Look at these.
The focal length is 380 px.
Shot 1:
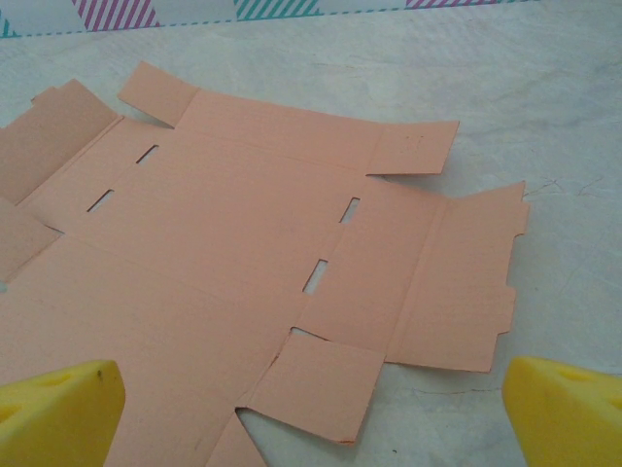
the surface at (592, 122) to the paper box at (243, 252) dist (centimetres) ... 22.7
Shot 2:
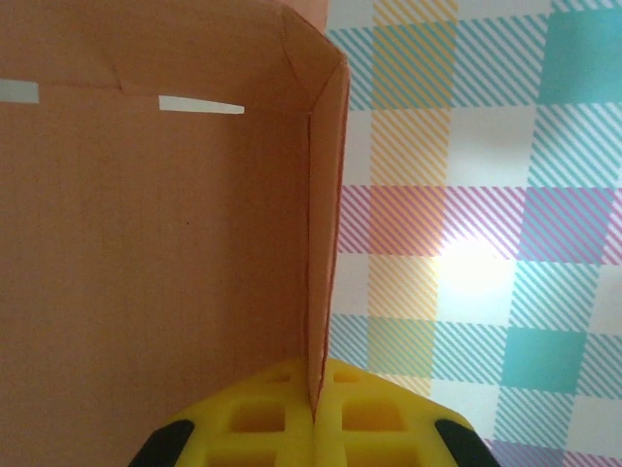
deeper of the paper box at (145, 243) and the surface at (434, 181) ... surface at (434, 181)
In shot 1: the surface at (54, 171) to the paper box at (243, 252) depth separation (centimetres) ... 6.0
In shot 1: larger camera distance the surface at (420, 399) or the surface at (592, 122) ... surface at (592, 122)
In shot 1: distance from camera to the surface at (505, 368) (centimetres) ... 15.0
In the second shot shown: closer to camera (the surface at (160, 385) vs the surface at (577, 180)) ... surface at (160, 385)
